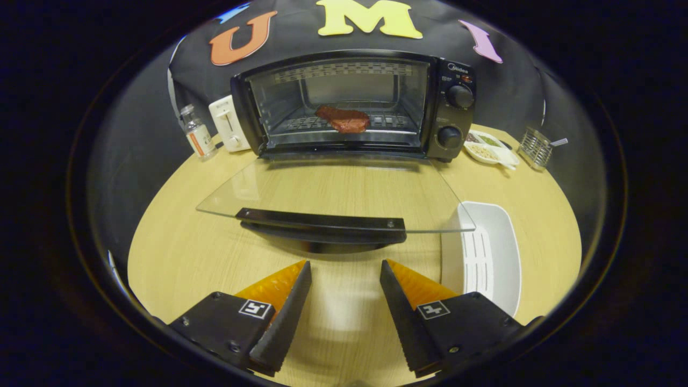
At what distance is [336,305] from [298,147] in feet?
0.802

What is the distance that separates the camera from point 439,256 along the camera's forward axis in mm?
140

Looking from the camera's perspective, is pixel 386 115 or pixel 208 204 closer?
pixel 208 204

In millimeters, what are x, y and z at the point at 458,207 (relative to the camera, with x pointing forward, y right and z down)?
(134, 100, 12)

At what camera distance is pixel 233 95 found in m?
0.168

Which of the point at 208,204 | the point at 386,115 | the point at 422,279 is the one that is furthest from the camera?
the point at 386,115

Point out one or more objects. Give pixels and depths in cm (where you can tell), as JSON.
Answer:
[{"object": "toaster oven", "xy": [355, 105], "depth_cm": 36.5}, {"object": "lowered glass door", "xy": [333, 188]}]

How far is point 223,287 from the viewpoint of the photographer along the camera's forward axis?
120 millimetres

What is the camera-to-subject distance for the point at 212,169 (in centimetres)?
30.5

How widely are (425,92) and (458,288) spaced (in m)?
0.244

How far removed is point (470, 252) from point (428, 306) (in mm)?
100

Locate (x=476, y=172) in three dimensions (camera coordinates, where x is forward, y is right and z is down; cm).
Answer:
(23.6, 22.0, -4.8)

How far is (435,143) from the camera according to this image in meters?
0.211

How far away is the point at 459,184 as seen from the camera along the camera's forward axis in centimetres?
21.5

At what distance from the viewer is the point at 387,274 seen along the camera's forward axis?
117mm

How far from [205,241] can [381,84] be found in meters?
0.496

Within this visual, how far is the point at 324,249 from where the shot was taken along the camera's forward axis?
0.126 metres

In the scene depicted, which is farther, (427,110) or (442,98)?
(427,110)
